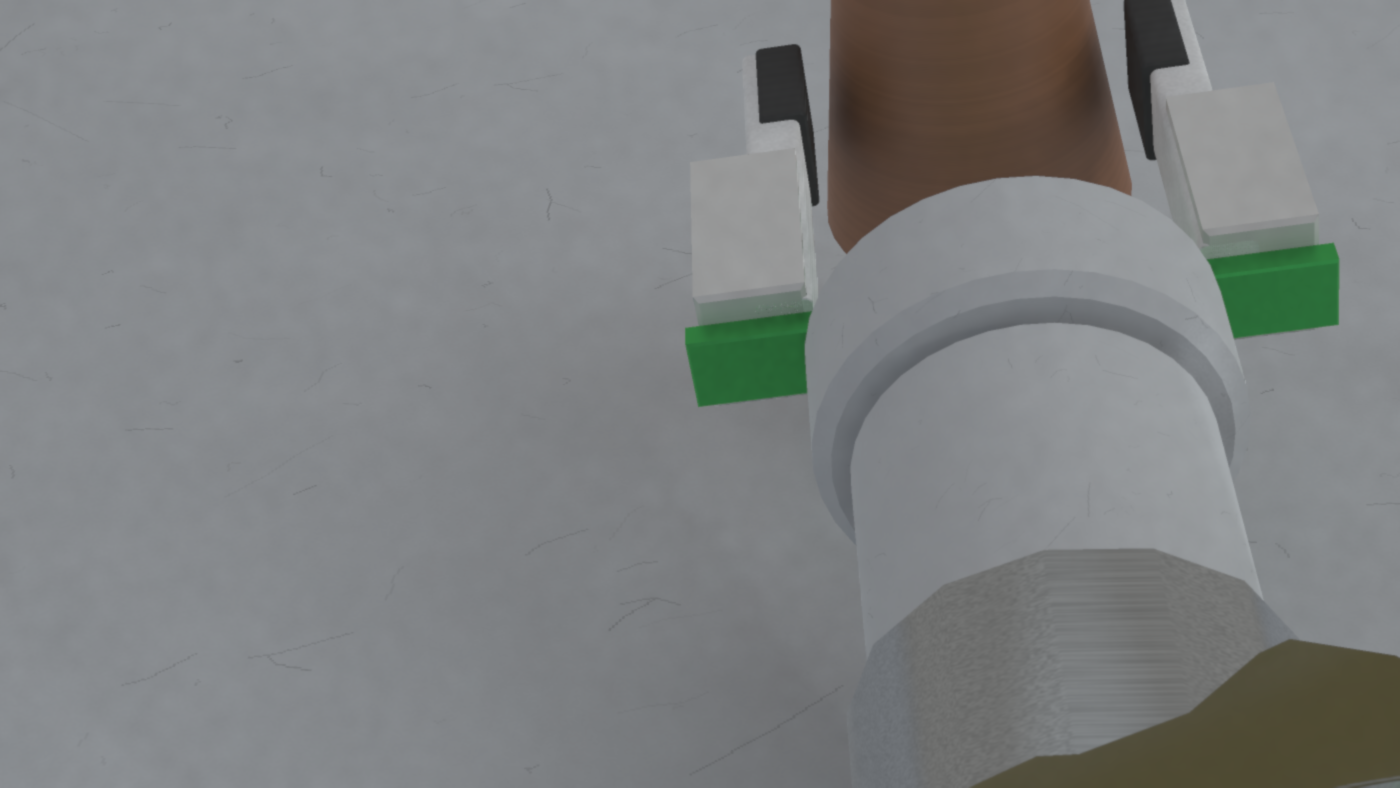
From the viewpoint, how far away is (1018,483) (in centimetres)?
39.4

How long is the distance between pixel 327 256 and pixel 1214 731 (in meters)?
0.361

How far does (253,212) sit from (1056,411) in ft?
1.065

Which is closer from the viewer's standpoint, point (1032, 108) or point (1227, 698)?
point (1227, 698)

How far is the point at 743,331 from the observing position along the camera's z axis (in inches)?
18.58

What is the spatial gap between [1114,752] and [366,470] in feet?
0.851

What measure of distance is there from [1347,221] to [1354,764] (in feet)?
1.181

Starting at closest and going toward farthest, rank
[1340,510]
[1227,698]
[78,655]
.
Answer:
[1227,698] → [78,655] → [1340,510]

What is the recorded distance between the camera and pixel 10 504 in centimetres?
55.1

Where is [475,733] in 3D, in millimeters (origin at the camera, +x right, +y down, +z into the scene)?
(-43, 66, 483)

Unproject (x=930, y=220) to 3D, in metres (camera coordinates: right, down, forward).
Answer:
(0.041, -0.031, 0.441)

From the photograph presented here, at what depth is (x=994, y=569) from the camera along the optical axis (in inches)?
14.85

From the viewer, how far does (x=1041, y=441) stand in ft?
1.310

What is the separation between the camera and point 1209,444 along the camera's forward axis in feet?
1.366

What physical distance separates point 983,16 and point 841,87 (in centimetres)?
4.1

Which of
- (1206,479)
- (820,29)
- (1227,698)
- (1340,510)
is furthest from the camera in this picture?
(820,29)

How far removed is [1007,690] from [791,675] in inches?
5.65

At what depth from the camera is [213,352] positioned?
0.608 meters

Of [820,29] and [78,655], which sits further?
[820,29]

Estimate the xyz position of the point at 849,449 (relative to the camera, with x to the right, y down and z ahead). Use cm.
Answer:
(2.6, 1.0, 44.4)

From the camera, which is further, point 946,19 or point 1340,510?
point 1340,510

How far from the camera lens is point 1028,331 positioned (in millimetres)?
421

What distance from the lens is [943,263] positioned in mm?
430
